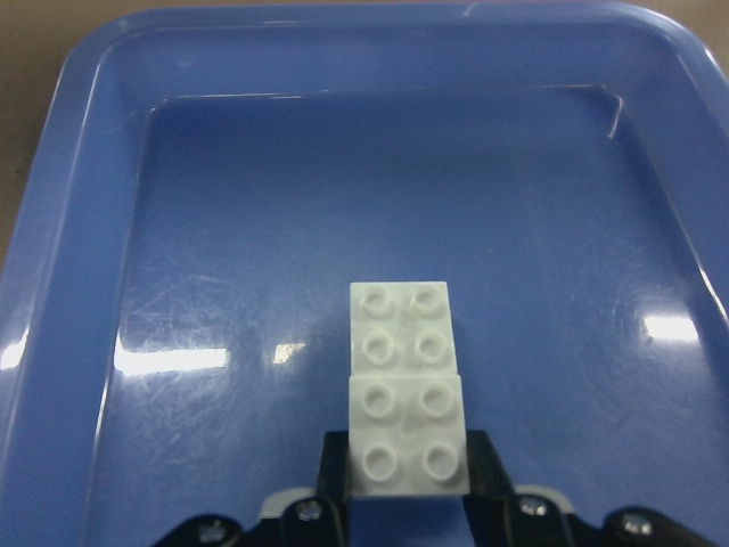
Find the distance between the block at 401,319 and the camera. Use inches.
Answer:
6.5
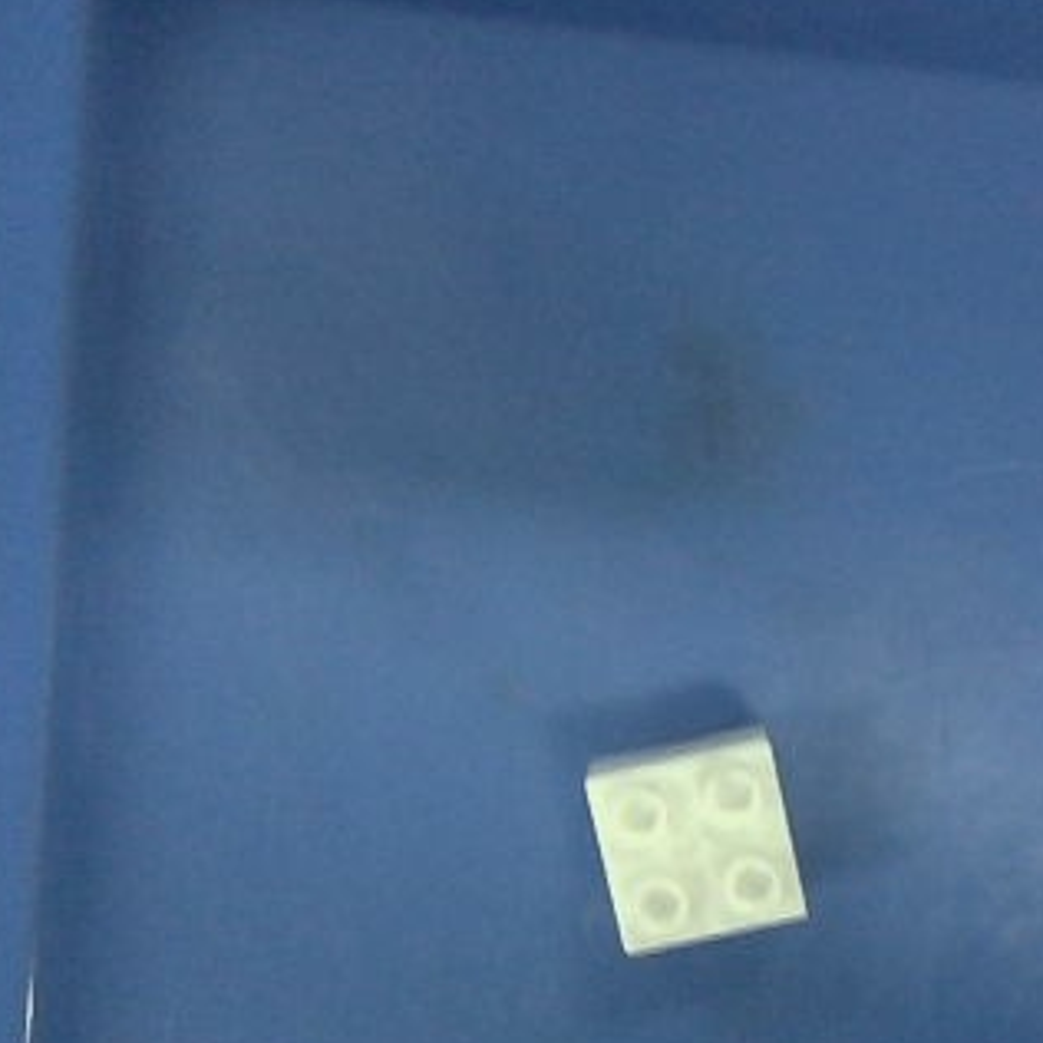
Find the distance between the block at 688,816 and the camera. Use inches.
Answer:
10.1
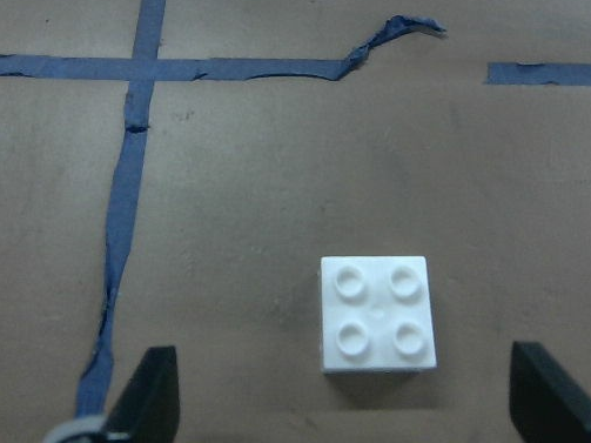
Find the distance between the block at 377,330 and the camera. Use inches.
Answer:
6.1
